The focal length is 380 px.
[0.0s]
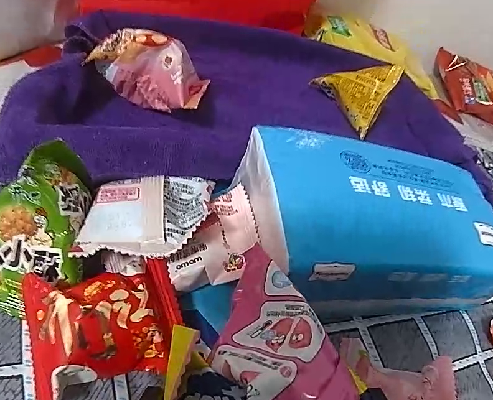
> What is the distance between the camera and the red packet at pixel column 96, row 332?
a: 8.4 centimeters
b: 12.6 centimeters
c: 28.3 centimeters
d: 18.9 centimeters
b
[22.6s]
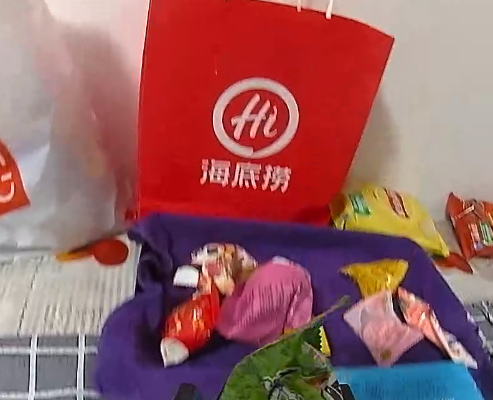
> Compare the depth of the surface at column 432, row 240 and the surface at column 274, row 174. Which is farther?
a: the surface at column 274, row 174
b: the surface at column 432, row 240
b
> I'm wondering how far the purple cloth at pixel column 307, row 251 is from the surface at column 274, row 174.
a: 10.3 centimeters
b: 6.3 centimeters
a
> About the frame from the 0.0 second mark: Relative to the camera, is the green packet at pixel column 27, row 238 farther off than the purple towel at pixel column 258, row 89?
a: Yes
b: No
b
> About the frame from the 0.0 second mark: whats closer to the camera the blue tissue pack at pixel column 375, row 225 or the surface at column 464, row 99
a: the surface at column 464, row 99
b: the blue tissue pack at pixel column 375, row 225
b
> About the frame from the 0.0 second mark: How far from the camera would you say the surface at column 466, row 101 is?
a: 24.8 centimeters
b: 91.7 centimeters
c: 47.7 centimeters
c
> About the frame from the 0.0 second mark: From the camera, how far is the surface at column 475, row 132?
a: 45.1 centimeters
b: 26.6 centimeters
a
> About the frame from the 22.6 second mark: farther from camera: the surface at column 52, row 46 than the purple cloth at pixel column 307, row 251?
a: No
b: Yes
a
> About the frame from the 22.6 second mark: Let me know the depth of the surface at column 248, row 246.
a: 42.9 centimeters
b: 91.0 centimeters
a
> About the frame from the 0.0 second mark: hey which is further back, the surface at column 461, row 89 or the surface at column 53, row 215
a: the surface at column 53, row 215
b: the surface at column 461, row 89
b
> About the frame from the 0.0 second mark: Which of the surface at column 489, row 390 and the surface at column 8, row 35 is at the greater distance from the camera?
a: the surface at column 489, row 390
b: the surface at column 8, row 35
b
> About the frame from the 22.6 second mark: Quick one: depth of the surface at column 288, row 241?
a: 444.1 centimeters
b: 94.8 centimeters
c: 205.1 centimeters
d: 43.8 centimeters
d
